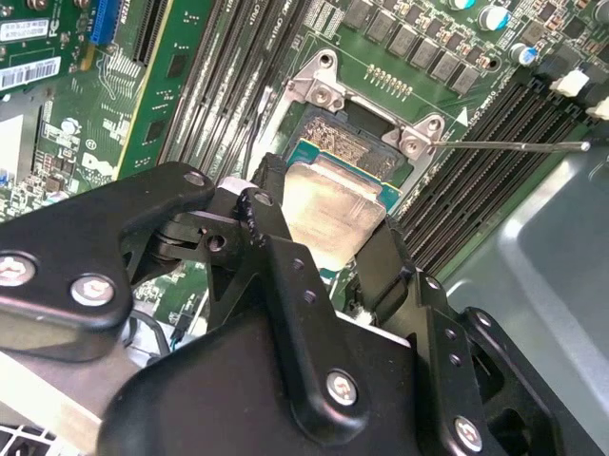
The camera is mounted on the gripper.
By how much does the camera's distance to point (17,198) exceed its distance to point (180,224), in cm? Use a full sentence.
From the viewpoint, point (17,198) is farther than point (180,224) by approximately 10 cm.
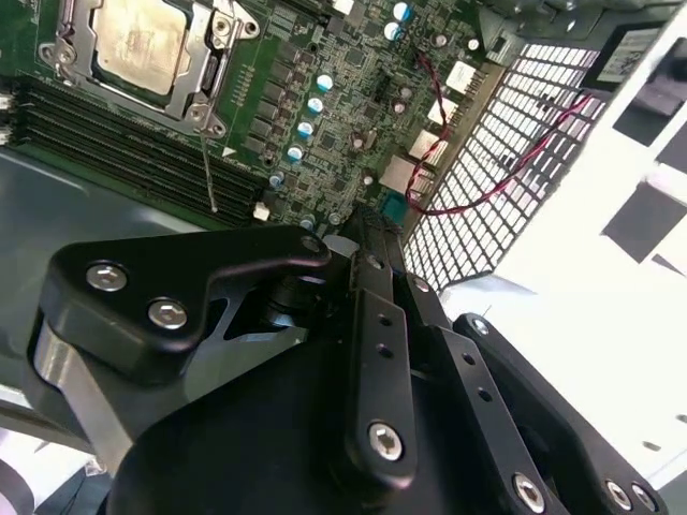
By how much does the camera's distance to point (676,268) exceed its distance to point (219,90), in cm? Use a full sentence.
From the viewpoint, point (676,268) is farther than point (219,90) by approximately 5 cm.
